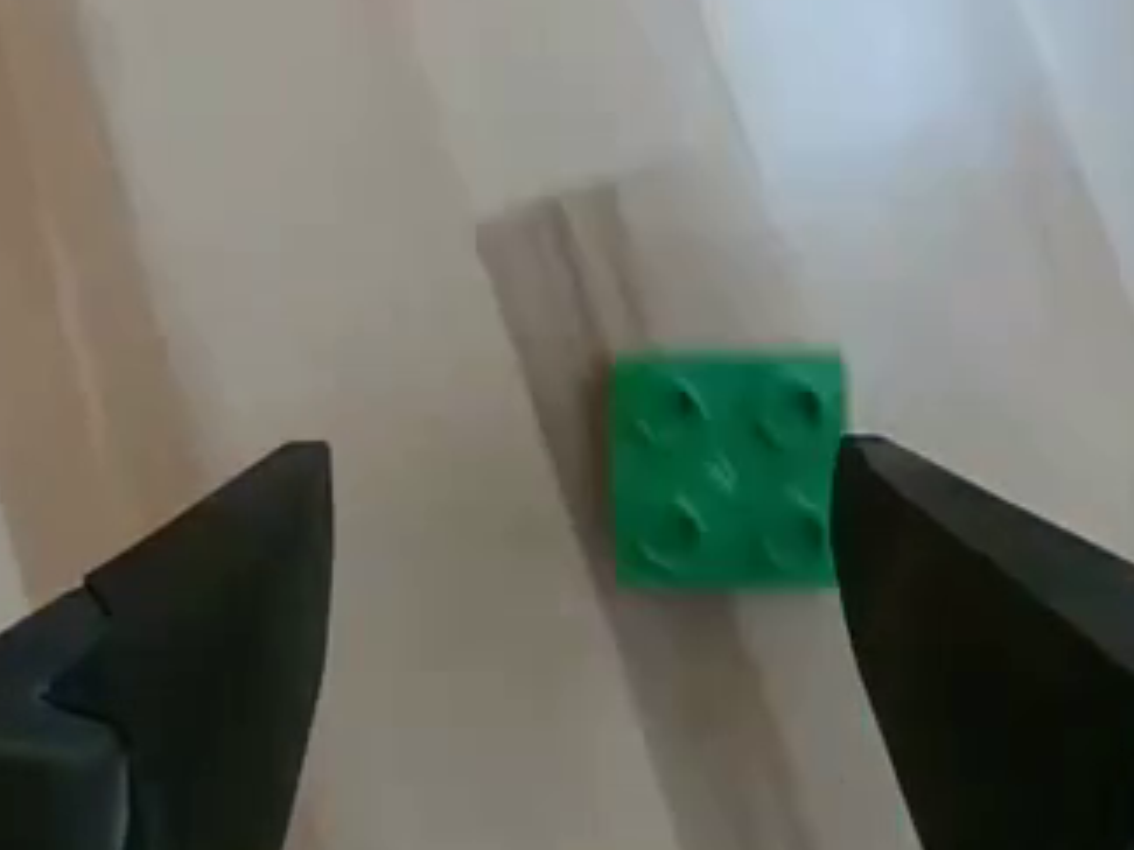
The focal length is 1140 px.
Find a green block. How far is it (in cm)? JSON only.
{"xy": [726, 470], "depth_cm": 15.8}
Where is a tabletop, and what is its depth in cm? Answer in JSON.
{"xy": [33, 85], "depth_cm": 19.4}
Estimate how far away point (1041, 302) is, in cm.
16.4
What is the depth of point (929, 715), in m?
0.09
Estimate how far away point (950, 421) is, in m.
0.17
